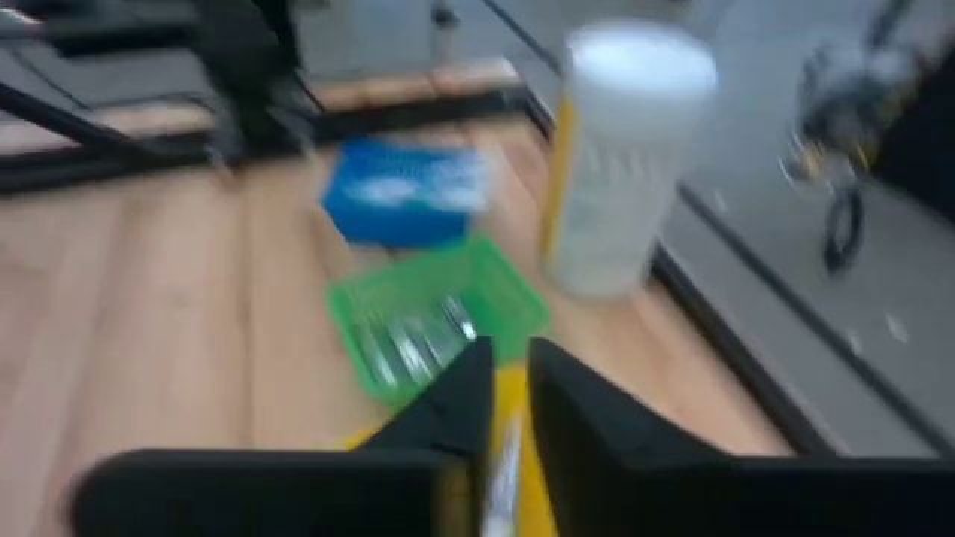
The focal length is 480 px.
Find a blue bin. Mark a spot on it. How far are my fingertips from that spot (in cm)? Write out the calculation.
Where the fingertips would meet: at (520, 353), depth ≈ 10.9 cm
Blue bin: at (358, 217), depth ≈ 47.5 cm
Forward = object depth - fingertip depth = 47.5 - 10.9 = 36.6 cm
Right of the fingertips ≈ -12.3 cm
Down from the fingertips ≈ -7.1 cm
Distance = √(forward² + right² + down²) = √(36.6² + (-12.3)² + (-7.1)²) = 39.3 cm
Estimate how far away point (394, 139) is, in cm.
64.9
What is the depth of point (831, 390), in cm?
131.6
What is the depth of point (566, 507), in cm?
7.8
